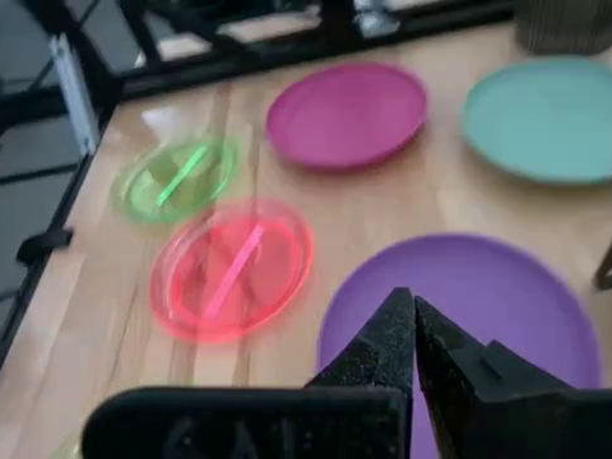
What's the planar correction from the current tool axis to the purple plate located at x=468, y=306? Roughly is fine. right 7 cm; down 12 cm
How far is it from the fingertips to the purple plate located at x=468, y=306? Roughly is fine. 24 cm
